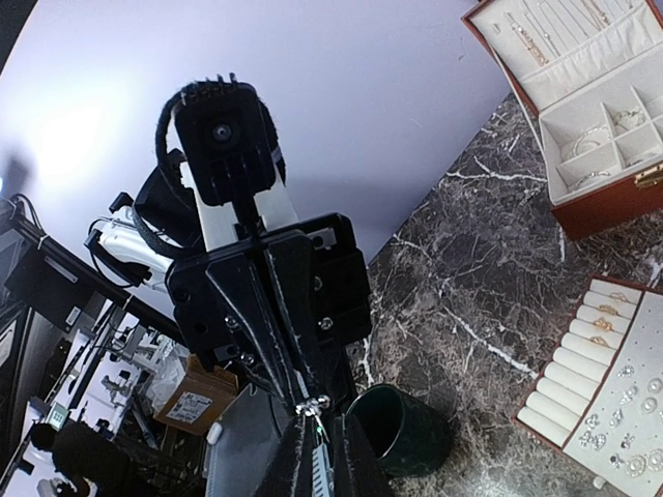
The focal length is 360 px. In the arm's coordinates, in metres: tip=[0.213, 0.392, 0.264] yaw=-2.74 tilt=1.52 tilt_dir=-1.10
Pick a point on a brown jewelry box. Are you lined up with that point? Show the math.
Brown jewelry box: pixel (629, 196)
Where the gripper would land, going straight down: below the image
Gap right in the image ≈ 0.196 m
Gap up in the image ≈ 0.188 m
Image right, in the arm's axes = (cos(yaw), sin(yaw)) = (cos(-2.74), sin(-2.74)) = (-0.920, -0.391)
Image up, in the arm's axes = (-sin(yaw), cos(yaw)) = (0.391, -0.920)
Move = gap right · image right + gap up · image up = 0.196 · (-0.920, -0.391) + 0.188 · (0.391, -0.920) = (-0.107, -0.250) m
New position = tip + move = (0.213, 0.392) + (-0.107, -0.250) = (0.106, 0.142) m
Length of the move = √((-0.107)² + (-0.250)²) = 0.272 m
Lined up (within 0.02 m)? 0.272 ≥ 0.02, so no
